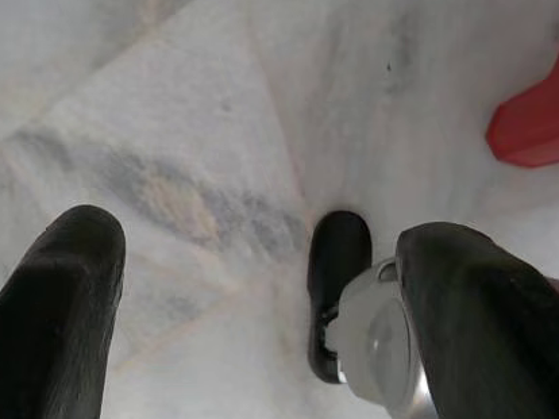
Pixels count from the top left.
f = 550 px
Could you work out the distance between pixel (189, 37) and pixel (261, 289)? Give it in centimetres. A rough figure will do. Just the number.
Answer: 32
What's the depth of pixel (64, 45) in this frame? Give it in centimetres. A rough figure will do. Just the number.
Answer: 66
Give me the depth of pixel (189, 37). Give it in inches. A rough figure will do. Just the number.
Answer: 26
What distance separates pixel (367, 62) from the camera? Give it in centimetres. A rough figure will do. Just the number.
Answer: 66
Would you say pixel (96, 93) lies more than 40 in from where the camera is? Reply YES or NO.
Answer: NO
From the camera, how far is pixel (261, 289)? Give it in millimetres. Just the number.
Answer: 655
